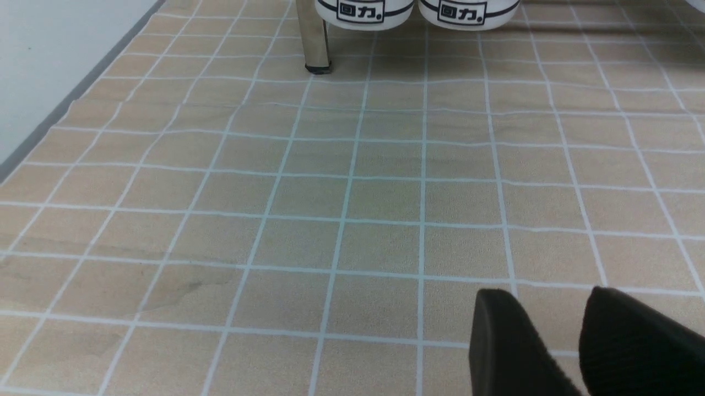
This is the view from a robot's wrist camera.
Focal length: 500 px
What depth would a depth sensor at the camera report for point (375, 335), in cm? Digits only. 24.3
Range to point (183, 202), in cm? Digits only. 31.6
Looking at this photo, what's the depth of point (277, 268), in cm? Digits only. 27.6
Say the depth of point (305, 196). Give it in cm. Digits only. 31.6
